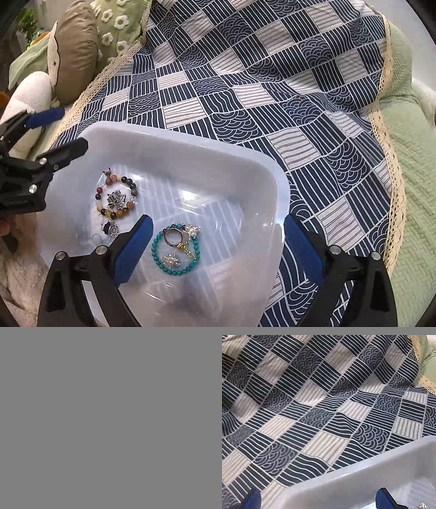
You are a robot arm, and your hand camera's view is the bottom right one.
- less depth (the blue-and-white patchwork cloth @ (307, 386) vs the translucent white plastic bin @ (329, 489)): the translucent white plastic bin
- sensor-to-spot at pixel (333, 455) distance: 287 mm
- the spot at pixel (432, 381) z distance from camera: 453 mm
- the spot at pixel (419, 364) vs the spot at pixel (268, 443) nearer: the spot at pixel (268, 443)
